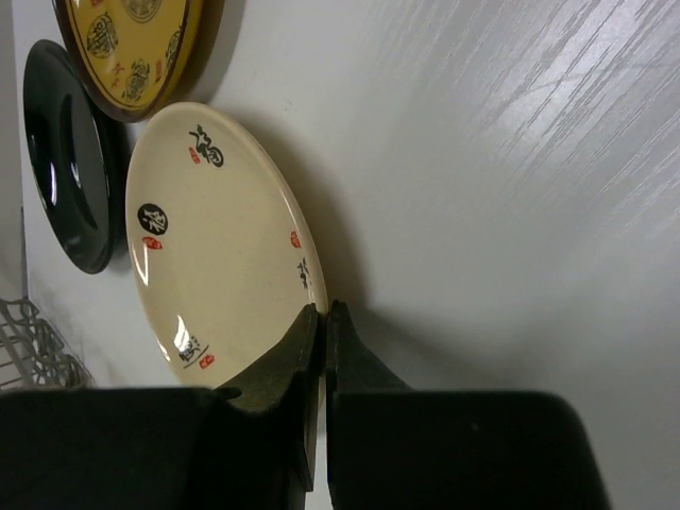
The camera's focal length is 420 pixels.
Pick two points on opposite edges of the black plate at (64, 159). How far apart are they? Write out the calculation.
Actual size ~ 13.9 cm
Edge pixels: (59, 45), (96, 272)
Apparent size = sqrt((96 - 59)**2 + (272 - 45)**2) = 230 px
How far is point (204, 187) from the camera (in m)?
0.18
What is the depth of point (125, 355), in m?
0.33
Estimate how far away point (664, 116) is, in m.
0.08
